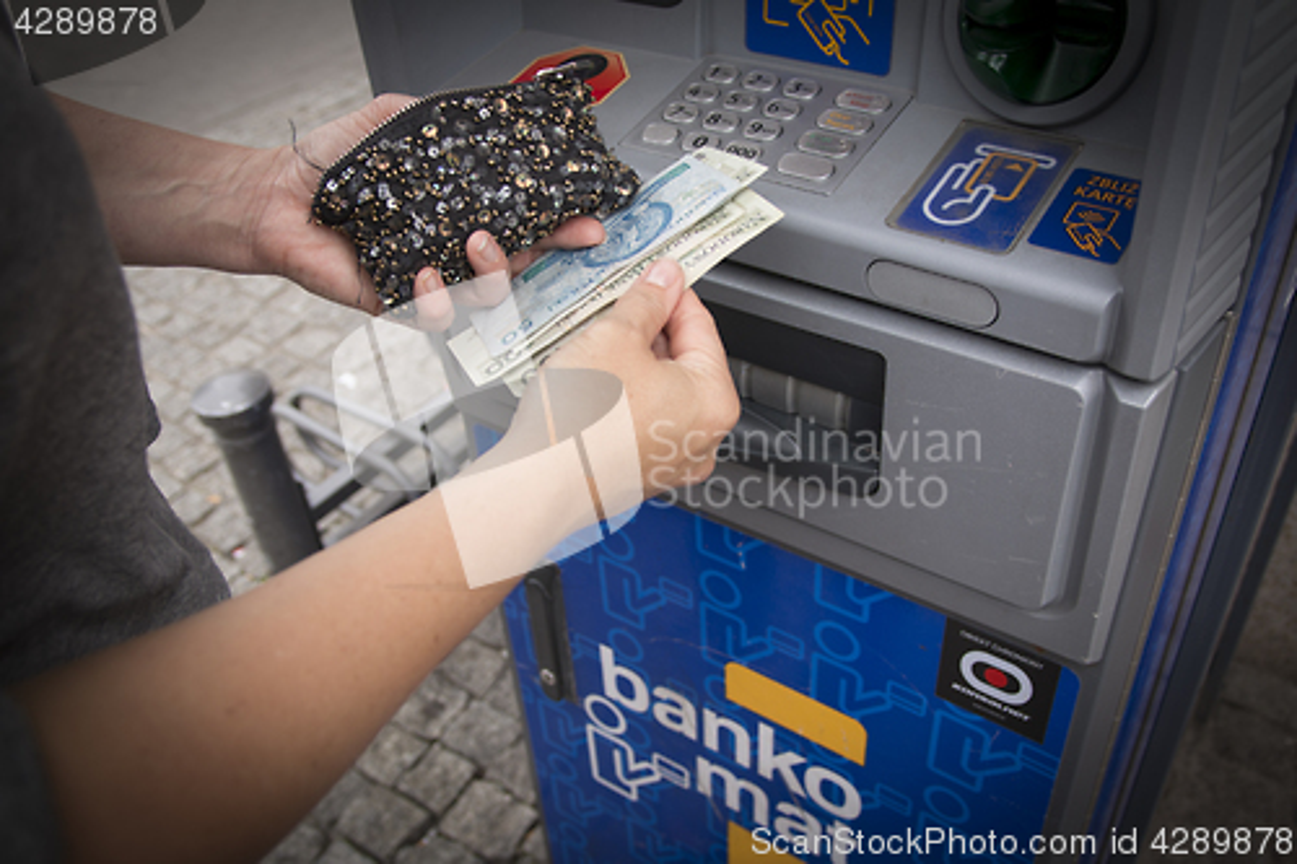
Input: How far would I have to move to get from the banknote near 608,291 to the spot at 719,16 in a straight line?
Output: 12.9 cm
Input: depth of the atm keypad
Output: 56.7 cm
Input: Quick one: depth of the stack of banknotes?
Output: 58.3 cm
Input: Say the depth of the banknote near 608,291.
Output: 58.4 cm
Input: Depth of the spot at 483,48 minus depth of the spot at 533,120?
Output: 9.1 cm
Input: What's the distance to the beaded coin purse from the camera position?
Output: 56.2 cm
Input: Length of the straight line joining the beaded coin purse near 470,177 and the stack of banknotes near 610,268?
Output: 6.9 cm
